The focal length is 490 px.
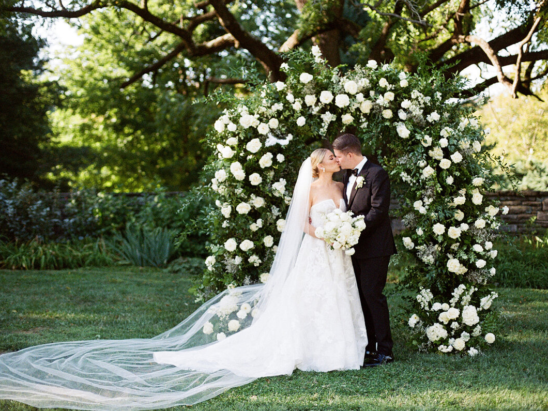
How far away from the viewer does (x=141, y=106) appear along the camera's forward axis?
20288 millimetres

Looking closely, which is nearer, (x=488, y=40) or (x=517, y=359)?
(x=517, y=359)

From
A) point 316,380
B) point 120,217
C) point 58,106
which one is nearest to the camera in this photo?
point 316,380

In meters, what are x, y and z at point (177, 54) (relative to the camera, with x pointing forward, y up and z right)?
(12.89, 3.99, -2.54)

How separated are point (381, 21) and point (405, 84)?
17.9 feet

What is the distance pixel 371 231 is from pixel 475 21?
26.8 feet

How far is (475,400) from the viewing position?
3638 mm

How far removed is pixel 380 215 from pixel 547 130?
76.5ft

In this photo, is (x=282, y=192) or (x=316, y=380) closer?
(x=316, y=380)

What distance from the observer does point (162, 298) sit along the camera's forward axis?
7.81 metres

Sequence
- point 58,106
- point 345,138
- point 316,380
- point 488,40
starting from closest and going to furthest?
point 316,380 → point 345,138 → point 488,40 → point 58,106

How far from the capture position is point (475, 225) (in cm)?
493

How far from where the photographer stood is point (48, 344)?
501 centimetres

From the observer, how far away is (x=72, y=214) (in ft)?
38.4

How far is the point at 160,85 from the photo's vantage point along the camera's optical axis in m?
19.2

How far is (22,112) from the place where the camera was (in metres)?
14.2

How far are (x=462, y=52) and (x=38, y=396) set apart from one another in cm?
966

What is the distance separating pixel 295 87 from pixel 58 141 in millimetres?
17623

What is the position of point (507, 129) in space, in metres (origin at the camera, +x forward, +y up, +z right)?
(26.13, 4.09, 12.59)

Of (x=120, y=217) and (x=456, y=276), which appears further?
(x=120, y=217)

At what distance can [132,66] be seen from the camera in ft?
58.2

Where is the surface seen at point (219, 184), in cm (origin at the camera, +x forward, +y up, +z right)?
(551, 24, -61)

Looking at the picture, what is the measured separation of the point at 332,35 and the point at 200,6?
325 cm
